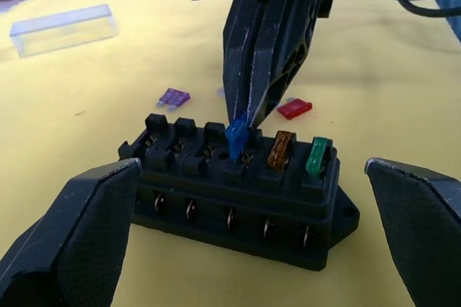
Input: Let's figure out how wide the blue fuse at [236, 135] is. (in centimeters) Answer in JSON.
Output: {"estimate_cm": 1.0}
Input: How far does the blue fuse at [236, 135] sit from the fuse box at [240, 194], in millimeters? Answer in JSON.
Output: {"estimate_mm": 24}
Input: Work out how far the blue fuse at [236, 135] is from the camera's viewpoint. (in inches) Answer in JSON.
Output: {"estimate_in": 5.3}
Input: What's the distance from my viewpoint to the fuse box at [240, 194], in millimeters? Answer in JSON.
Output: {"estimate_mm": 131}
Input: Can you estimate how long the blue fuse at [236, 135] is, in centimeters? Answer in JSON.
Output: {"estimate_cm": 1.7}
